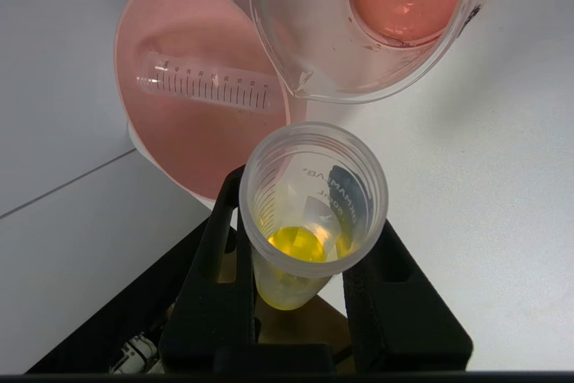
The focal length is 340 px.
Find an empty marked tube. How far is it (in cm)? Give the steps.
Position in the image: (208, 88)
Endpoints: (207, 102), (214, 66)
Span in pixels = sqrt((214 - 207)^2 + (102 - 66)^2) = 37 px
Physical span: about 2.6 cm
Depth = focal length * physical span / span in pixels = 340 * 2.6 / 37 = 23.9 cm
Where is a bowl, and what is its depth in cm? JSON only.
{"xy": [193, 122], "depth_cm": 29.9}
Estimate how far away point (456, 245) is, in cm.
26.1
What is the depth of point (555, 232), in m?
0.218
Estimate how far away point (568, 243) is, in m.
0.218
